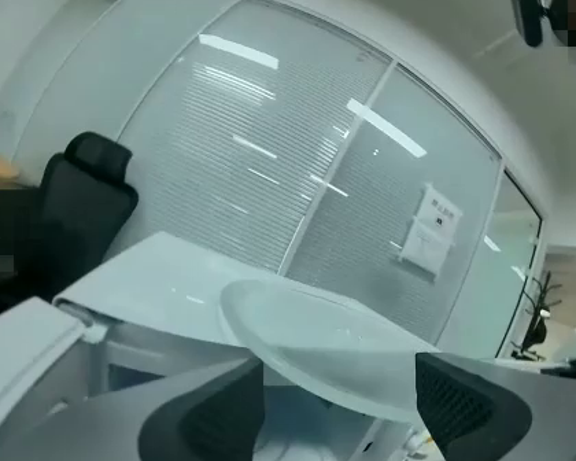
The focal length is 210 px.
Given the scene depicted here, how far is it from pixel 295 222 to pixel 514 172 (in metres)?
1.780

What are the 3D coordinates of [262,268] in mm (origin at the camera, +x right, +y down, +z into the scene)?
(-118, 170, 953)

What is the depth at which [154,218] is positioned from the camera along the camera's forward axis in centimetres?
94.7

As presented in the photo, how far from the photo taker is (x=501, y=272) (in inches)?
40.39

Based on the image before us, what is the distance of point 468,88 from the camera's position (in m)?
1.021

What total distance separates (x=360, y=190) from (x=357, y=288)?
1.637 ft

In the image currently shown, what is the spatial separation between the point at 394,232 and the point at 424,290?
399mm

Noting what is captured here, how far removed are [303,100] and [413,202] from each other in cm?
78.2

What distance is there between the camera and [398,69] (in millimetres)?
1015

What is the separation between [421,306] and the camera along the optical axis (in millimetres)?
968

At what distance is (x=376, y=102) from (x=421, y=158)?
40.7 cm

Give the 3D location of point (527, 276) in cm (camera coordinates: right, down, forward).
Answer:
(207.4, 34.6, 102.8)

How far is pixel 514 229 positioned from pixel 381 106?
1454 mm

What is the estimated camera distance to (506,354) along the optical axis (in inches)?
36.71

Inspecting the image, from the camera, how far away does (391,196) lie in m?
0.982

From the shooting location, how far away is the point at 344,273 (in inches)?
37.91

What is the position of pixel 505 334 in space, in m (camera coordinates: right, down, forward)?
(1.831, 0.871, 1.012)

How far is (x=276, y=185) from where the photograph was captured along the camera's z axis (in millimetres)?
967
